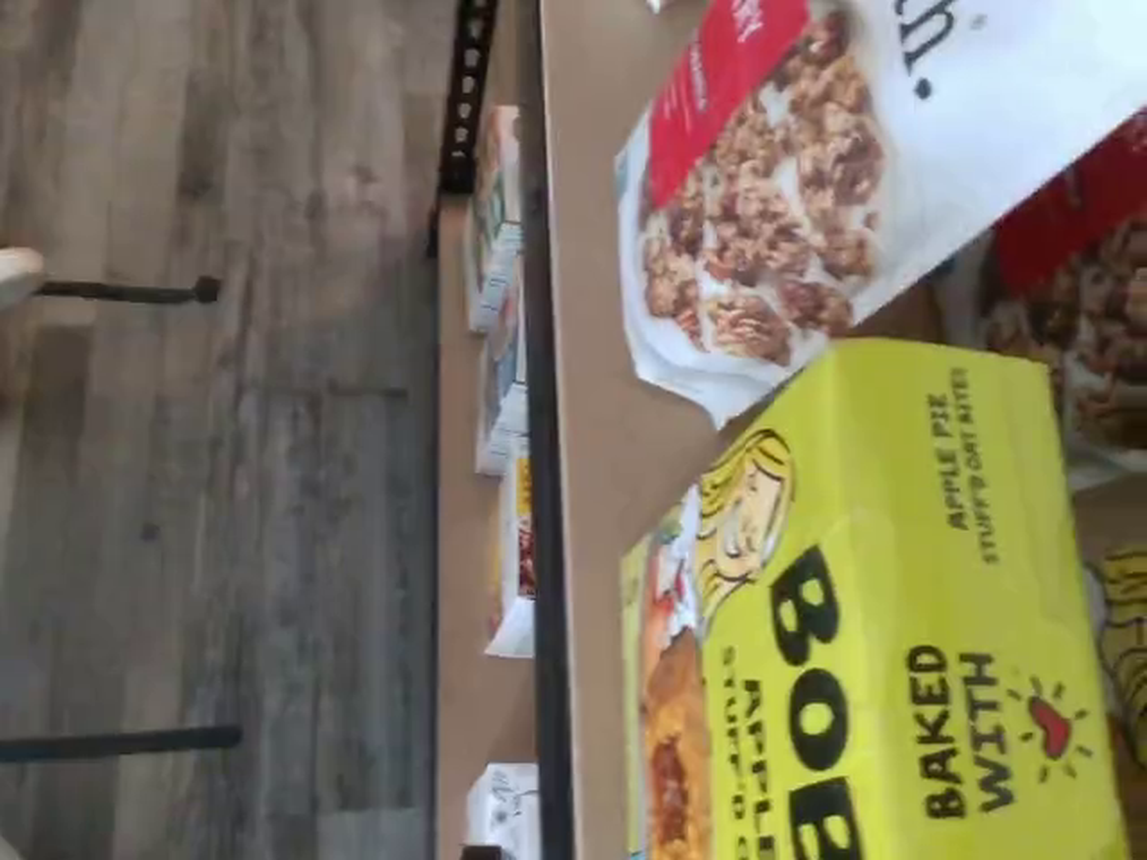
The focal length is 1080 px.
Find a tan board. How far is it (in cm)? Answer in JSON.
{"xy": [592, 357], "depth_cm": 37.9}
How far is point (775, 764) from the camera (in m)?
0.216
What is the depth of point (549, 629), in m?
0.371
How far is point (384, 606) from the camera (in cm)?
104.8
